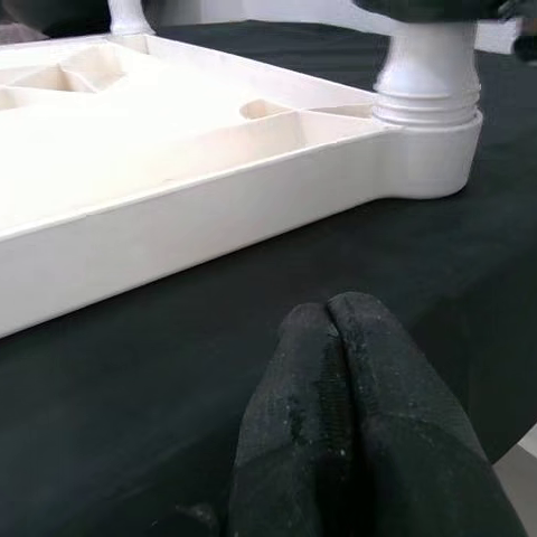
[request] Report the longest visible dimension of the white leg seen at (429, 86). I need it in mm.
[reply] 77
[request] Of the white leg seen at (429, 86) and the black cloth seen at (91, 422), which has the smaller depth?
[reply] black cloth
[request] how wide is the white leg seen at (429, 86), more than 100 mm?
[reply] No
